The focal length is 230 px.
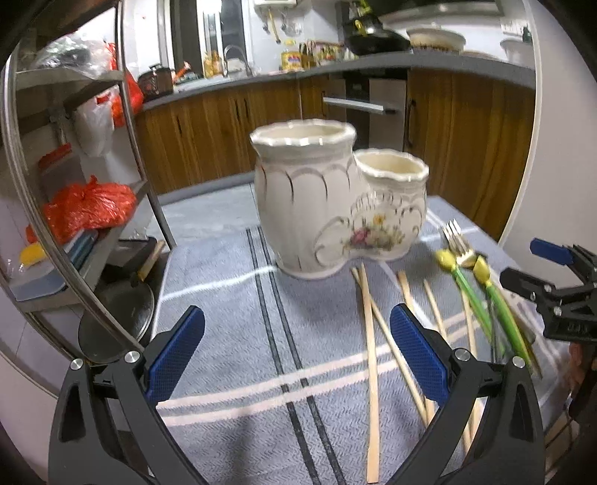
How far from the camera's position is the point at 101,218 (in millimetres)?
393

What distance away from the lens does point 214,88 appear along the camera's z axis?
1147 millimetres

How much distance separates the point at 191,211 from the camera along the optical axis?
140.8 cm

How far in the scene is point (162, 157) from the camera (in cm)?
131.0

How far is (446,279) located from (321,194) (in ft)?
0.54

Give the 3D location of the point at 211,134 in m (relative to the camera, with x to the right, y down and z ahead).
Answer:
(-0.562, -0.736, 1.335)

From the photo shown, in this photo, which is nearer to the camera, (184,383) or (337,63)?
(184,383)

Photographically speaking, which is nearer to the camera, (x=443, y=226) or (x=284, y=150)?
(x=284, y=150)

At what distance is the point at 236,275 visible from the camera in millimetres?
231

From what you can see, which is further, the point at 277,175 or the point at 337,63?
the point at 337,63

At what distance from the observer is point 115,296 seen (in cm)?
56.0

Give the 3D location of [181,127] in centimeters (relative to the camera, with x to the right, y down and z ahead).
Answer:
(-75.7, -77.1, 123.6)

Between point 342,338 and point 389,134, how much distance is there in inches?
27.66

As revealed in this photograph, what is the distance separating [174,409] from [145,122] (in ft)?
5.38

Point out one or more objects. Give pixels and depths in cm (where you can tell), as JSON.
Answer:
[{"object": "cream two-cup ceramic utensil holder", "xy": [336, 197], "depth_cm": 16.3}, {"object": "metal shelf rack", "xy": [139, 140]}]

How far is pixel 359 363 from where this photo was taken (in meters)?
0.15

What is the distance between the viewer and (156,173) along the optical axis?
4.466ft

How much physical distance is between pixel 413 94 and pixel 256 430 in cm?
73.7
